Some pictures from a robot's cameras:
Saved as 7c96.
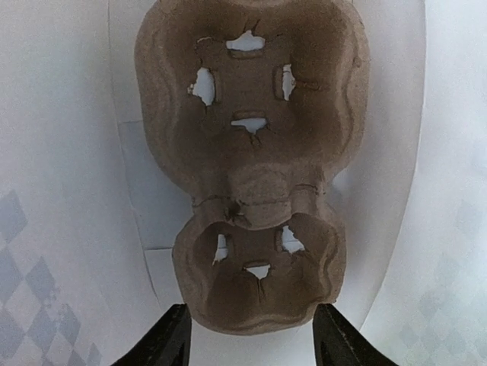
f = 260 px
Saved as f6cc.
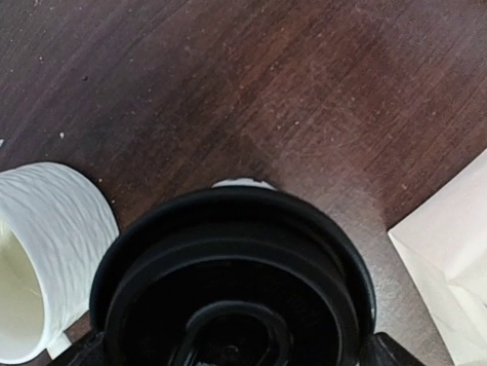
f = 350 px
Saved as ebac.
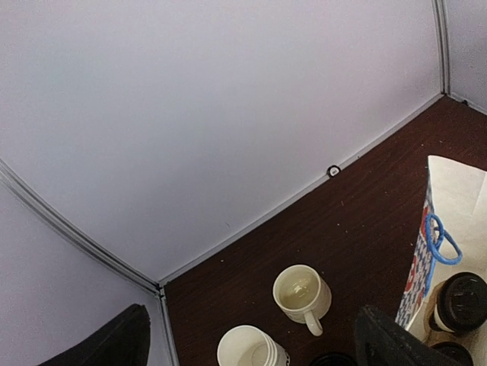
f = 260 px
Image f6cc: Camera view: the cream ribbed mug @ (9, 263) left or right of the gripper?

To bring the tool in line with the cream ribbed mug @ (9, 263), nudge it left.

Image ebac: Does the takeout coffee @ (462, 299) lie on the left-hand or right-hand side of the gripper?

To bring the tool in line with the takeout coffee @ (462, 299), nudge it right.

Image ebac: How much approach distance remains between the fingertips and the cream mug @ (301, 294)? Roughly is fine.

The approach depth from the fingertips to the cream mug @ (301, 294) is about 30 centimeters.

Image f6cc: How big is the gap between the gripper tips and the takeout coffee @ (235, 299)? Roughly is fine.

From the fingertips, the distance to the takeout coffee @ (235, 299) comes to 2 centimeters.

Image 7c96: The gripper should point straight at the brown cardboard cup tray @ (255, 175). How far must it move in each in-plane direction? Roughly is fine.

To face the brown cardboard cup tray @ (255, 175) head-on, the hand should translate 0 centimeters right and 4 centimeters up.

